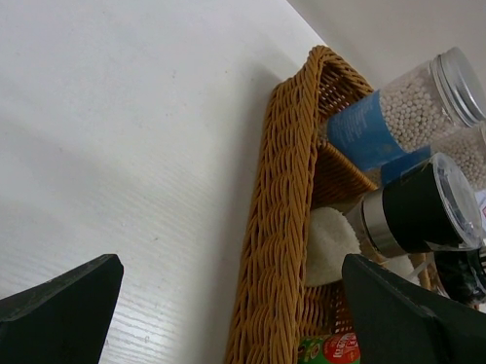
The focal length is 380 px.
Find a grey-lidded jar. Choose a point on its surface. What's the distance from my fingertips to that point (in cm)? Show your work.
Where the fingertips would meet: pixel (230, 263), depth ≈ 14.9 cm
Grey-lidded jar: pixel (434, 100), depth ≈ 26.6 cm
Forward = object depth - fingertip depth = 26.6 - 14.9 = 11.7 cm
Right of the fingertips ≈ 14.1 cm
Down from the fingertips ≈ -10.1 cm
Total distance = √(forward² + right² + down²) = √(11.7² + 14.1² + (-10.1)²) = 20.9 cm
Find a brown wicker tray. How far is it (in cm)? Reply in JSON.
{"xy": [304, 173], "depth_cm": 26.7}
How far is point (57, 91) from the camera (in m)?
0.228
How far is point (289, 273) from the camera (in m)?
0.230
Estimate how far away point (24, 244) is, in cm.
19.2
